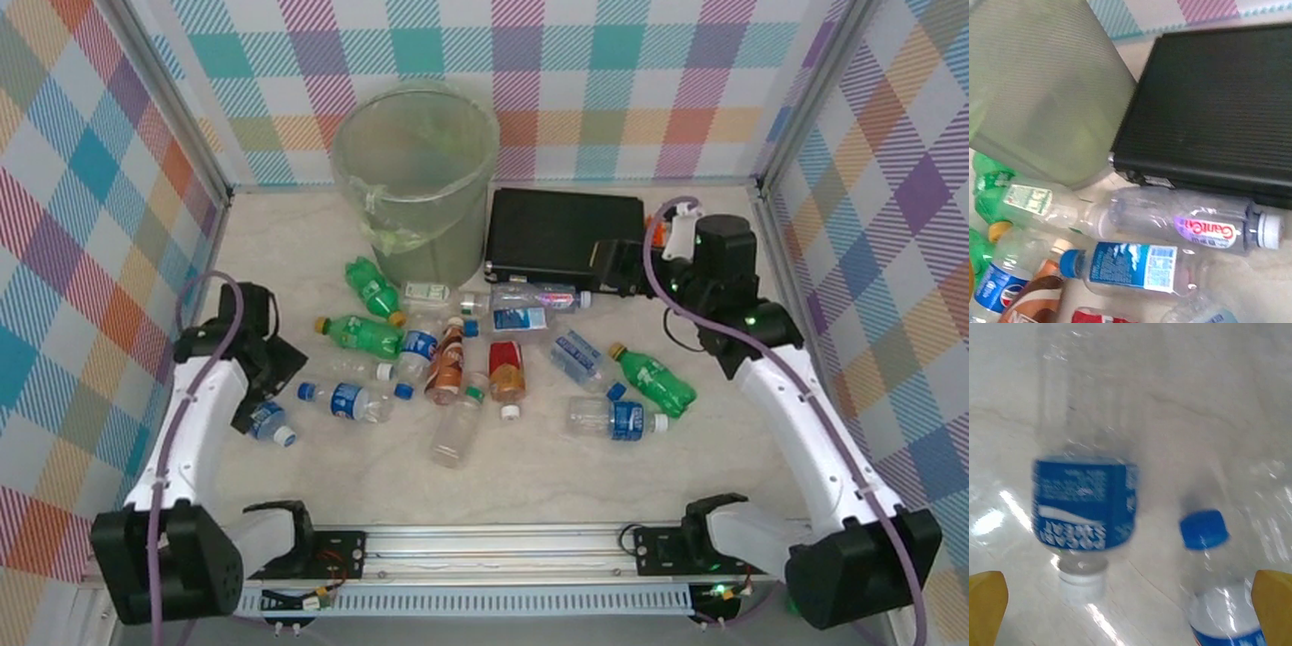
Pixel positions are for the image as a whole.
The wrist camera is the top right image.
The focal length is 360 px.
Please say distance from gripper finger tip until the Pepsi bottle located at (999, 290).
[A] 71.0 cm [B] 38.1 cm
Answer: [B] 38.1 cm
